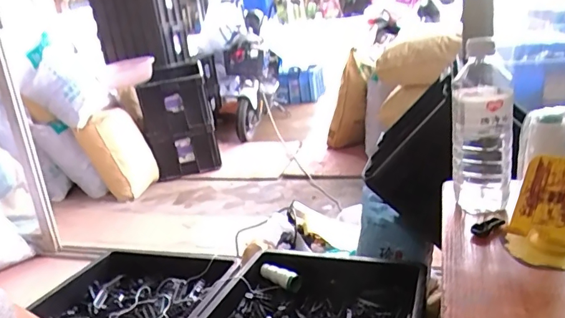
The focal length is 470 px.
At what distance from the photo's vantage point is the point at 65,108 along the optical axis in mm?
2652

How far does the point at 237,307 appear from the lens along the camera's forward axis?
1.017 m

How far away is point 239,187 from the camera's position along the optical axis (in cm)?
262.7

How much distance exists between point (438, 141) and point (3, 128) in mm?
2269

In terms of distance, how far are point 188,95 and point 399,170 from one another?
2.056m

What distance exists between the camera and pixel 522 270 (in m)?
0.461

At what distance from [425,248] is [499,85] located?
23.11 inches

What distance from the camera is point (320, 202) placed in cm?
230.1

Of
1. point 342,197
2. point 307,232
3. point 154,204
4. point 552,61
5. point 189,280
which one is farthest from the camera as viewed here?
point 154,204

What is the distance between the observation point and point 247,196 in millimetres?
2533

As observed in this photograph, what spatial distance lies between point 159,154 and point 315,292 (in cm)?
198.1

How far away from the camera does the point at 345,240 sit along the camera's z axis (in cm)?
139.4

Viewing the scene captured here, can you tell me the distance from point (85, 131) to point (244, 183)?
93.6 cm

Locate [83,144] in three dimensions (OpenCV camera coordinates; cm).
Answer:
(-112.3, -8.3, 263.3)

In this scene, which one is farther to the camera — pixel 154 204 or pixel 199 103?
pixel 199 103

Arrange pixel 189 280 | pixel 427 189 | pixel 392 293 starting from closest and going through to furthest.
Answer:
pixel 427 189 → pixel 392 293 → pixel 189 280

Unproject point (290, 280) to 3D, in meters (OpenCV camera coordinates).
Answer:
(0.019, 0.276, 1.062)

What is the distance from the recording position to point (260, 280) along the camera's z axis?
110.3cm

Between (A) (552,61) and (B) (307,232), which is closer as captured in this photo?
(B) (307,232)

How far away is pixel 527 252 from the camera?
0.497 meters

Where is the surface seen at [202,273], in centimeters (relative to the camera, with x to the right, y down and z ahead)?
(-19.6, 28.1, 114.9)

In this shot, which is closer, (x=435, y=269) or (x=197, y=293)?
(x=197, y=293)

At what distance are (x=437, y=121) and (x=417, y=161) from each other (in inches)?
4.16
